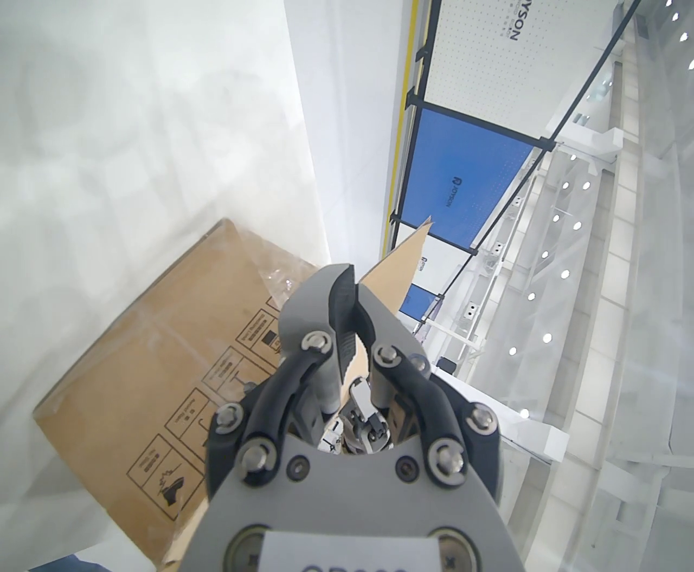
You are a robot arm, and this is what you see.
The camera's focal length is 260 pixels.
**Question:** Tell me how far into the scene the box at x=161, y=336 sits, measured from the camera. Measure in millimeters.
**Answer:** 219 mm

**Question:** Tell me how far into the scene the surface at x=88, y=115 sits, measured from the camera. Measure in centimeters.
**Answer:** 14.3 cm

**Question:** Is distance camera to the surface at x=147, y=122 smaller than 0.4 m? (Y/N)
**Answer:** Y

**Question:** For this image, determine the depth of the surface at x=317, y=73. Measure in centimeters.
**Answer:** 109.6 cm

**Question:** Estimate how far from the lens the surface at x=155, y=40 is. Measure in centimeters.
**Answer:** 15.2 cm

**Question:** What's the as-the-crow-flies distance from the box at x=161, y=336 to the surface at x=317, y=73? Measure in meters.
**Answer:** 1.312 m

